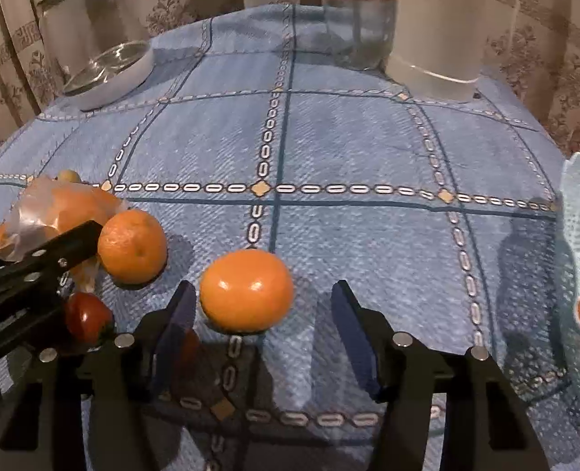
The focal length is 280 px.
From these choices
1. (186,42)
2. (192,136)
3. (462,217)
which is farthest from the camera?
(186,42)

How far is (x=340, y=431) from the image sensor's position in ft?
0.32

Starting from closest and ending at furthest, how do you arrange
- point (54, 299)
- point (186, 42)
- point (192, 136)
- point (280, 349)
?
point (54, 299) → point (280, 349) → point (192, 136) → point (186, 42)

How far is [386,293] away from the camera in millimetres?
134

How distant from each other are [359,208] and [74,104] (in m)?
0.39

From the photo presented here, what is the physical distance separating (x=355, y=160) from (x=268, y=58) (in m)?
0.21

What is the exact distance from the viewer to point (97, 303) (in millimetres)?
113

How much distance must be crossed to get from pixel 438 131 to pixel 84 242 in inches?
10.51

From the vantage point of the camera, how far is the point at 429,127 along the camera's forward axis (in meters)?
0.20

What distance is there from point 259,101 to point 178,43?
0.25 meters

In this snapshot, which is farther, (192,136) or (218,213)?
(192,136)

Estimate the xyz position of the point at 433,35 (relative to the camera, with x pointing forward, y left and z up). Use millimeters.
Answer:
(197, -154, 195)

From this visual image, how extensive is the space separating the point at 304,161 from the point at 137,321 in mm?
146

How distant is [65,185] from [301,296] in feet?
0.51

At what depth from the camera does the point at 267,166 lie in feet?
0.60

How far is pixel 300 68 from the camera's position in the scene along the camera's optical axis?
276mm

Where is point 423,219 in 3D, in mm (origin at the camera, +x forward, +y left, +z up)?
(157, -83, 9)

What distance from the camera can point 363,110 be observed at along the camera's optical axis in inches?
8.53

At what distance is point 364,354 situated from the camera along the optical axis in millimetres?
79

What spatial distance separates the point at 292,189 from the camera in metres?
0.17

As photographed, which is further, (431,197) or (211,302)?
(431,197)

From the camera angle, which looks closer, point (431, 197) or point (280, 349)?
point (280, 349)

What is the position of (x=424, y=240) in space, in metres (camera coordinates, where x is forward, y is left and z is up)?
(0.149, -0.079, -0.004)
